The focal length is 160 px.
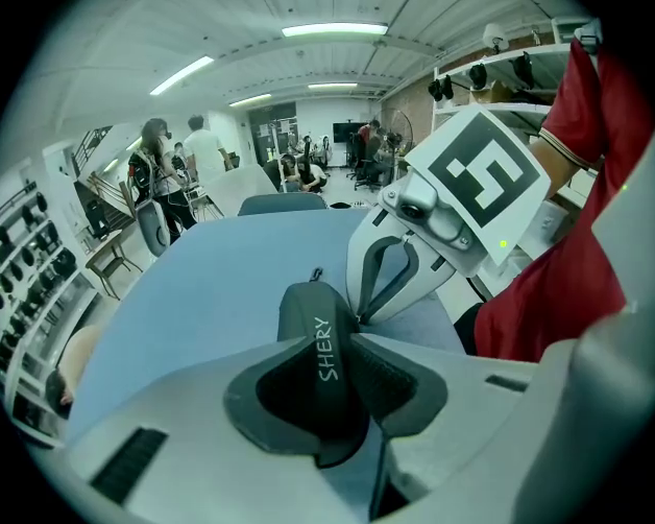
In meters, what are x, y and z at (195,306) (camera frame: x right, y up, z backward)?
(-0.209, -0.071, -0.204)

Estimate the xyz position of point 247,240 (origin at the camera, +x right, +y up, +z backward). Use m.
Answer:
(-0.183, 0.048, -0.338)

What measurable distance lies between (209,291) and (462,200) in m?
0.330

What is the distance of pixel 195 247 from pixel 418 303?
19.03 inches

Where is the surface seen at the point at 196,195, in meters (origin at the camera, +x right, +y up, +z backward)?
(-1.368, 0.683, -1.299)

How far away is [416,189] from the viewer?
87 millimetres

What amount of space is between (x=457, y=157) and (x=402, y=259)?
0.693 feet

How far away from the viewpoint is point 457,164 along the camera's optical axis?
68mm

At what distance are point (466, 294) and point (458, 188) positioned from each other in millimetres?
1528

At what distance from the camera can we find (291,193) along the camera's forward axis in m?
0.472

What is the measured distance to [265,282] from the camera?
0.788ft

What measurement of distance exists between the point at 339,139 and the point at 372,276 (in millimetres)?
6184

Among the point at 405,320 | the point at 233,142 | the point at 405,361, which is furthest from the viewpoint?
the point at 233,142

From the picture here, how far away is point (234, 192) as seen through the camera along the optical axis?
2.115ft

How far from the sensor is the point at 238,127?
3.777m

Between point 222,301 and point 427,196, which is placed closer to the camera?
point 427,196

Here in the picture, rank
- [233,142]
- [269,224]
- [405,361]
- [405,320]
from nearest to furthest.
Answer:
[405,361] < [405,320] < [269,224] < [233,142]

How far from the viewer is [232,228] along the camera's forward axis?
39.3 centimetres

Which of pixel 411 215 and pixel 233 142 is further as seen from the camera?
pixel 233 142

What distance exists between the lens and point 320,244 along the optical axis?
30.7cm

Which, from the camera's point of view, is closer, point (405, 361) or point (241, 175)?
point (405, 361)

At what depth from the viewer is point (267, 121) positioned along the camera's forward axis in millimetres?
4195

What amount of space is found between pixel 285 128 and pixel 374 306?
256.88 inches
